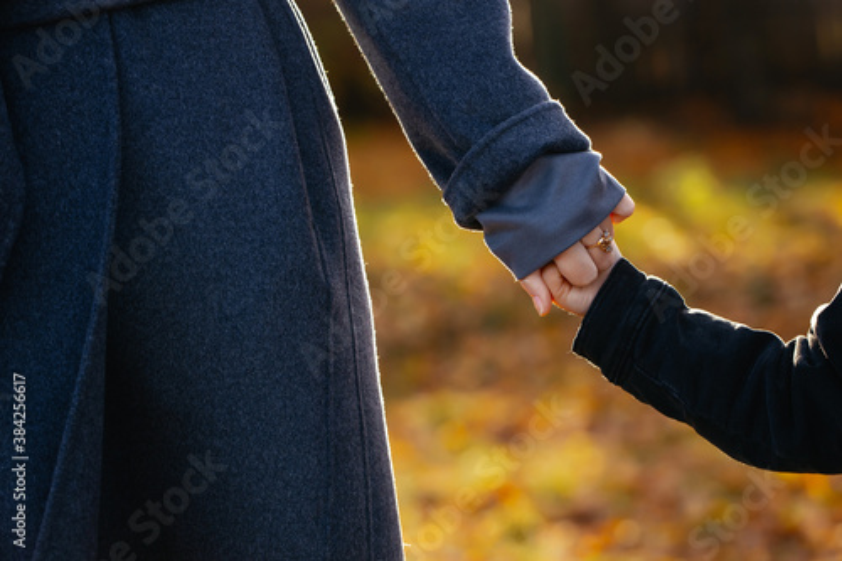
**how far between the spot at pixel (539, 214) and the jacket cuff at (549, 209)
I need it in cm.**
Around 1.0 cm

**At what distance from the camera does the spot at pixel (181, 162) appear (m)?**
Around 1.416 m

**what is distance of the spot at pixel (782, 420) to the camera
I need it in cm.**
Around 154.9 cm

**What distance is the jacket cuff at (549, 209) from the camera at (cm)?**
Around 151.7 cm

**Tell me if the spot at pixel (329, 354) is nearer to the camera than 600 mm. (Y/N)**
N

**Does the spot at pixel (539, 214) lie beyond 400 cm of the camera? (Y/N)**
N

